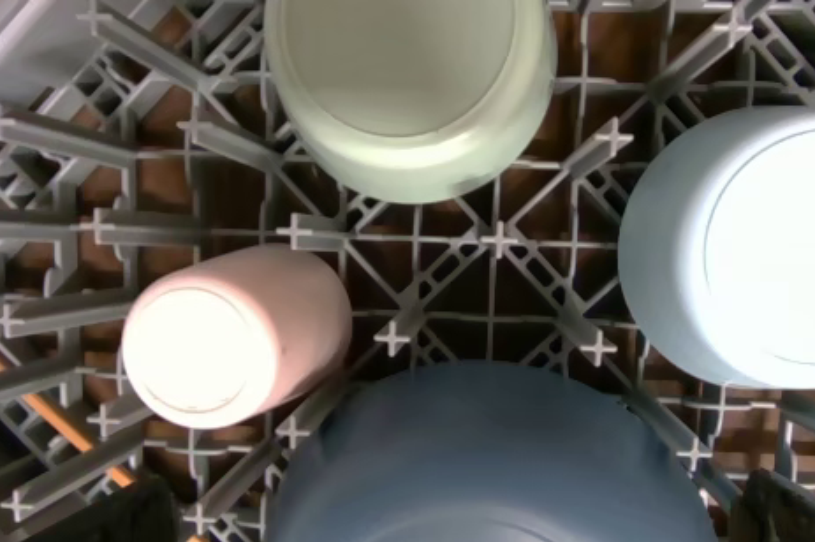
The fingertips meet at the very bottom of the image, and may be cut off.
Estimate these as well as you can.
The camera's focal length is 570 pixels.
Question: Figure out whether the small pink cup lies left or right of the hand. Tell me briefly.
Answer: Hmm, left.

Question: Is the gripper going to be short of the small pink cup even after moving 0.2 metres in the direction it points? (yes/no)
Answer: No.

